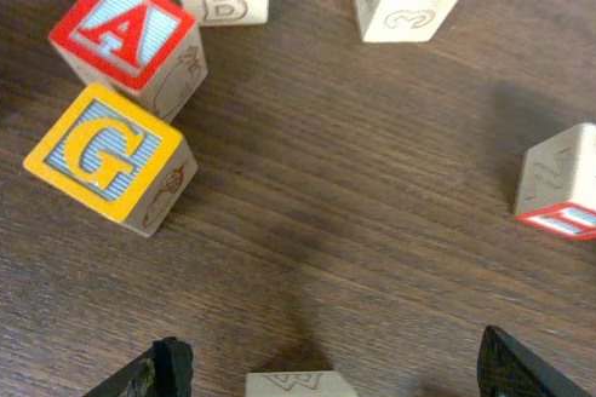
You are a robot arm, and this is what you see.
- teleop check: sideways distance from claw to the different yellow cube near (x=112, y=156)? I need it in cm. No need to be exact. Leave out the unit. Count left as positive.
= 6
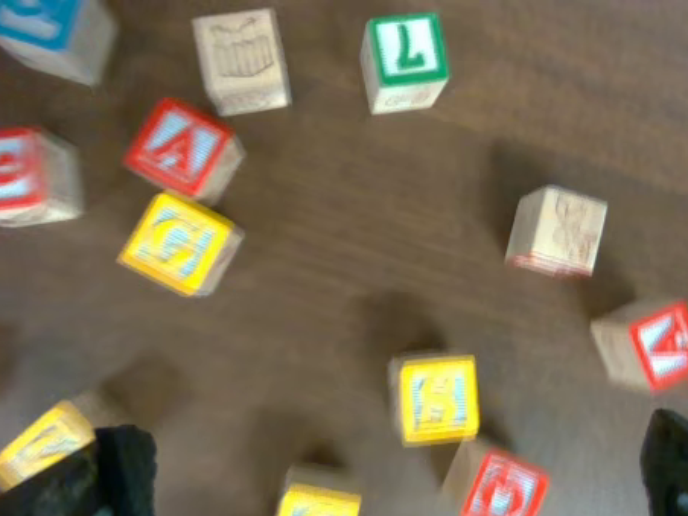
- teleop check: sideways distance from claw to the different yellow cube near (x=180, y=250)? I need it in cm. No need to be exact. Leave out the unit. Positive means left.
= 8
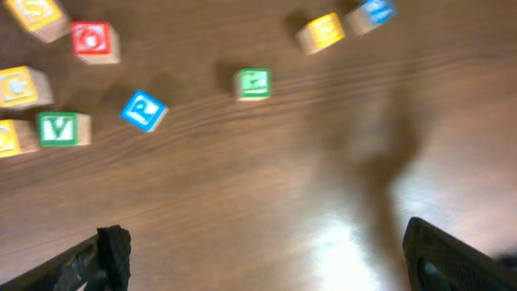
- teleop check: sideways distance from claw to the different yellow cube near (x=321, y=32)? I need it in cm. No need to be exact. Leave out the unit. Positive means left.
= -7
